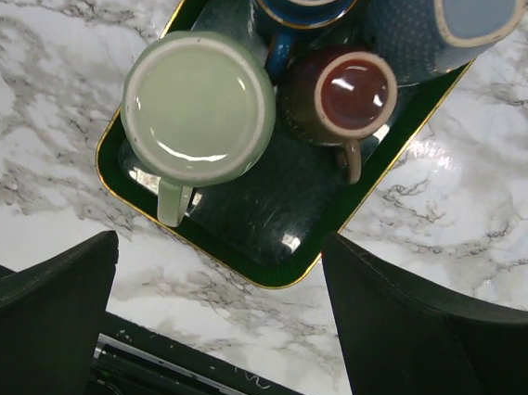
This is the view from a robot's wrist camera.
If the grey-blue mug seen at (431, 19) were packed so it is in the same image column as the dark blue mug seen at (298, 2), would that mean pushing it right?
no

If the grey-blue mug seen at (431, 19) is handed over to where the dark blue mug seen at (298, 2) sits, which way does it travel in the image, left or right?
left

